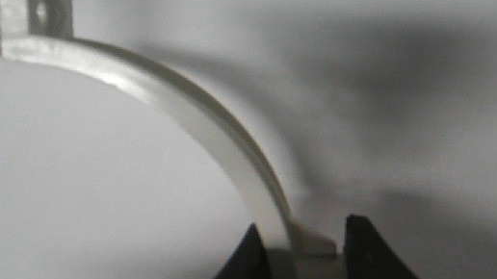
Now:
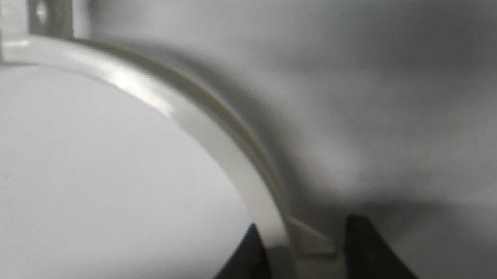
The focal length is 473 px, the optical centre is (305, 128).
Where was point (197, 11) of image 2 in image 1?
[193, 24]
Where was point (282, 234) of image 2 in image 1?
moved
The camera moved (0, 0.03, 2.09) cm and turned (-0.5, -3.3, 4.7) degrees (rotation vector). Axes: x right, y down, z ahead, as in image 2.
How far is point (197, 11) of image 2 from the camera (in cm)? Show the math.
Same point in image 1: (193, 24)
Lens distortion: small
With the camera's turn undone = (193, 24) rotated by (0.5, 3.3, -4.7) degrees = (213, 29)
Disparity in y = 29 - 11 = 18 px
Pixels from centre = 29 - 128 = -99 px
Depth = (focal length * move down - pixels from centre * move ahead) / disparity = (473 * 0.03 - (-99) * 2.09) / 18 = (14.19 - (-206.91)) / 18 = 221.1 / 18 = 12.3 cm
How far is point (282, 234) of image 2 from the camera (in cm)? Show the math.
Same point in image 1: it moved, so can't triangulate
Depth by eye ≈ 10.2 cm
